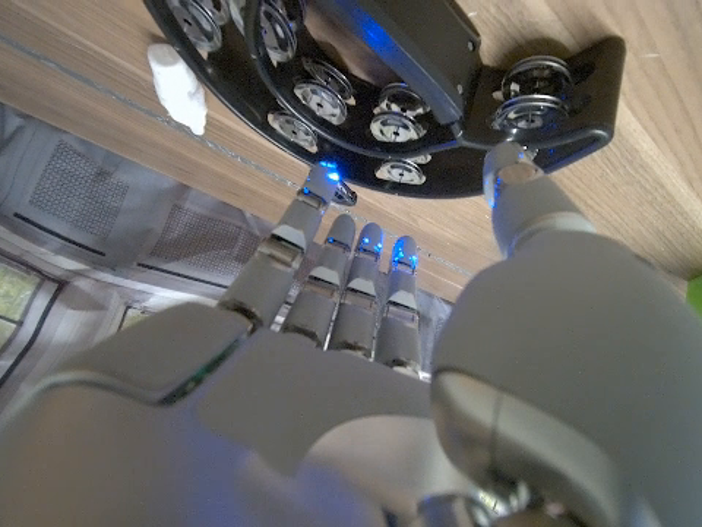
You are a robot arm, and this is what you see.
**Question:** Give the depth of the spot at pixel [297, 139] relative to the camera.
**Answer:** 10.3 inches.

**Question:** Check whether the distance from the camera to the spot at pixel [66, 97] is below 8 inches.
**Answer:** No.

**Question:** Range to the spot at pixel [648, 177]?
**Answer:** 8.5 inches.

**Question:** Which is the more distant of the spot at pixel [73, 160] and the spot at pixel [625, 37]?
**Answer:** The spot at pixel [73, 160].

